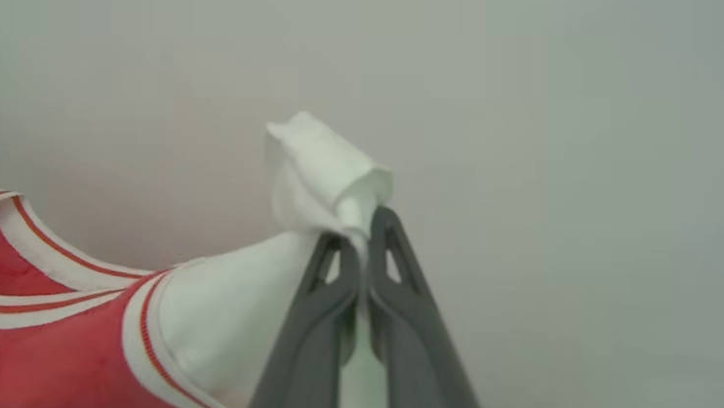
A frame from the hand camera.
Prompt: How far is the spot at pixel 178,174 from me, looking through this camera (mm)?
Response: 336 millimeters.

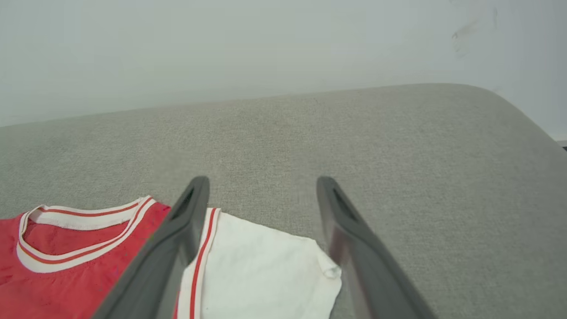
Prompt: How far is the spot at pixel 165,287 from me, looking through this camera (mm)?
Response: 64 millimeters.

